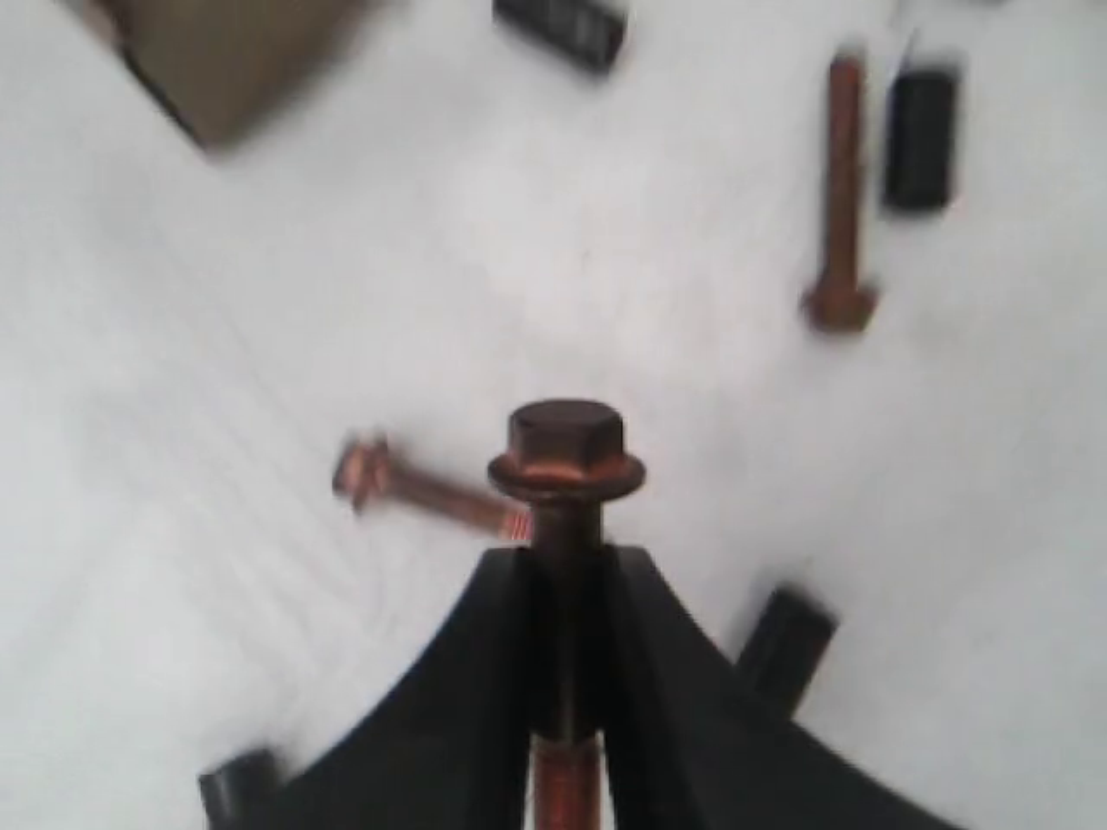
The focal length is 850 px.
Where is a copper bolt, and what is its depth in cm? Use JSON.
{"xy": [839, 306], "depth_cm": 21.9}
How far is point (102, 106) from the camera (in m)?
0.226
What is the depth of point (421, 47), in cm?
22.7
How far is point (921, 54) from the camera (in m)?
0.228
